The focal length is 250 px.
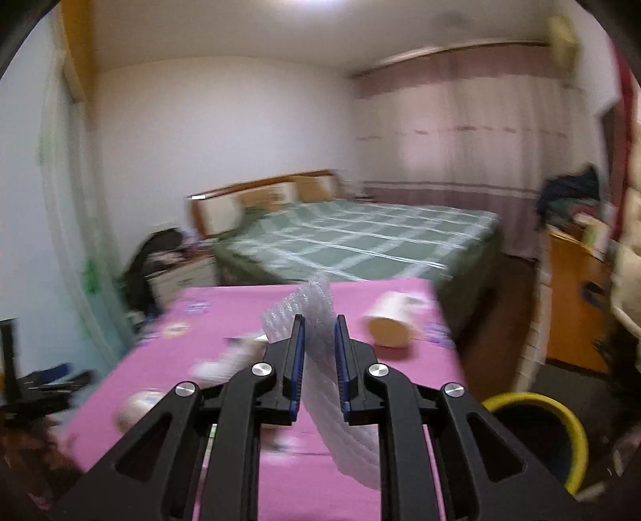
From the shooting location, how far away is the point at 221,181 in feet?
7.483

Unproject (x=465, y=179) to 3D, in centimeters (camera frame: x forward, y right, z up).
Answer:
(237.9, 171.0, 96.2)

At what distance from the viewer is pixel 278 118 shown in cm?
251.0

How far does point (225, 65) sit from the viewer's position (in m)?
1.950

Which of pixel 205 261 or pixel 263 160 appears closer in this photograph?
pixel 205 261

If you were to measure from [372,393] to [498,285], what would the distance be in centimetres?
232.8

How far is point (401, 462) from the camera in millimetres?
42

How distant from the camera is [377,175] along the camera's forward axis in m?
3.291

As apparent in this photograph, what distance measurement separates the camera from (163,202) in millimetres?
1947

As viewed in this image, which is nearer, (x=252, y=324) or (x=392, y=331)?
(x=392, y=331)

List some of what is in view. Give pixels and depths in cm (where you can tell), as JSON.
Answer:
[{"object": "pink tablecloth", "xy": [313, 481]}, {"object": "tan paper cup", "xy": [390, 328], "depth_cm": 34.9}, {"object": "yellow-rimmed bin", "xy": [561, 425]}, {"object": "wooden cabinet", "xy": [577, 313]}]

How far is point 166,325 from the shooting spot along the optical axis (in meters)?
0.502

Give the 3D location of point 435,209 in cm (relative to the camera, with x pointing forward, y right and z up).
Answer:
(201.5, 106.2, 47.7)

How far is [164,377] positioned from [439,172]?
3147mm

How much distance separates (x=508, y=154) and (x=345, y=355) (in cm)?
294.2

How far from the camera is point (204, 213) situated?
2.163 metres

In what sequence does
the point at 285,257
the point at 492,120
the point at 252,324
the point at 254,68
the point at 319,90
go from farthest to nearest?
the point at 319,90 > the point at 254,68 > the point at 492,120 > the point at 285,257 > the point at 252,324

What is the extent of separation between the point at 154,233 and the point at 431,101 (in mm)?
3329
